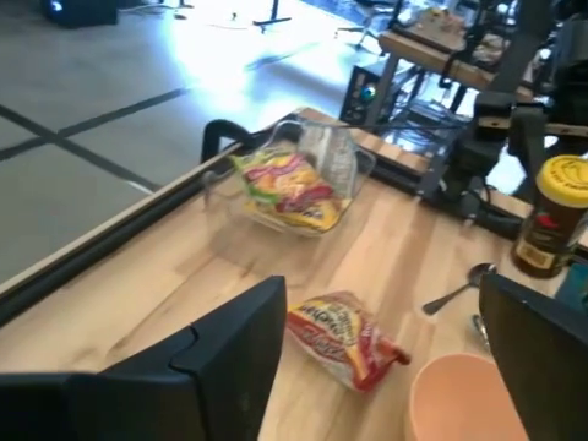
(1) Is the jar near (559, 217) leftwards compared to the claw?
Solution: No
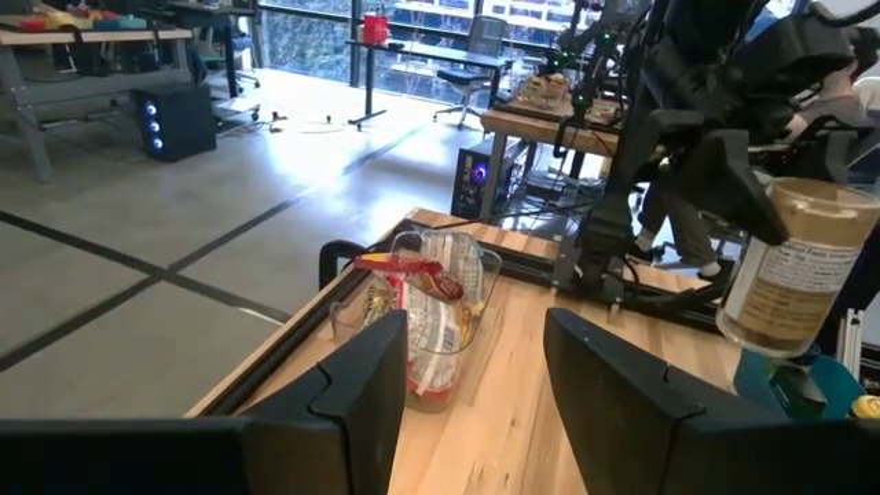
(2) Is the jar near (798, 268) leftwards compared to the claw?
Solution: No
